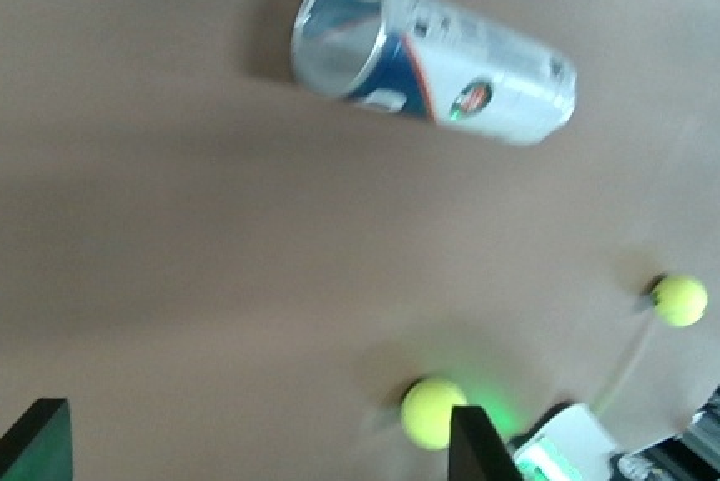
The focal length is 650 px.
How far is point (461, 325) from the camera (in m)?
0.673
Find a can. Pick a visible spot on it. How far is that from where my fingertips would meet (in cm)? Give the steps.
Where the fingertips would meet: pixel (260, 440), depth ≈ 16.4 cm
Can: pixel (379, 44), depth ≈ 34.9 cm
Ahead = object depth - fingertip depth = 34.9 - 16.4 = 18.5 cm
Right of the fingertips ≈ 5.3 cm
Down from the fingertips ≈ -14.5 cm
Total distance = √(ahead² + right² + down²) = √(18.5² + 5.3² + (-14.5)²) = 24.1 cm
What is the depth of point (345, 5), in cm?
36.5
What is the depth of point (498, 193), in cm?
59.3
